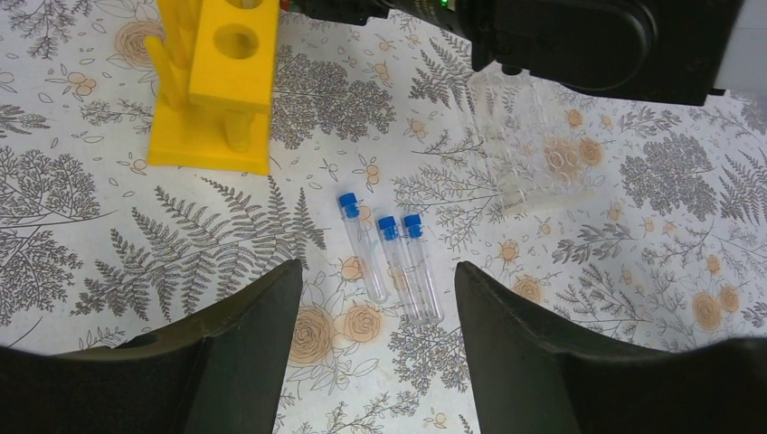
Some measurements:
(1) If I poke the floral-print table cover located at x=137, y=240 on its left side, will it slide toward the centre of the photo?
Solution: yes
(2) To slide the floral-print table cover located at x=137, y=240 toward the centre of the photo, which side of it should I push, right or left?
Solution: left
